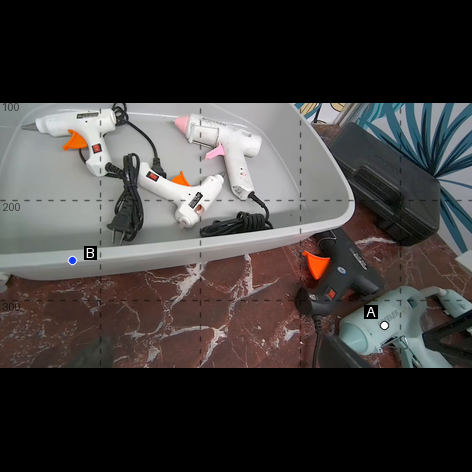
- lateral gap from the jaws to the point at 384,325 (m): right: 0.21
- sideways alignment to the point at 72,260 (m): left: 0.11
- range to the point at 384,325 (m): 0.28
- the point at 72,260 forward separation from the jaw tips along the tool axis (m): 0.07
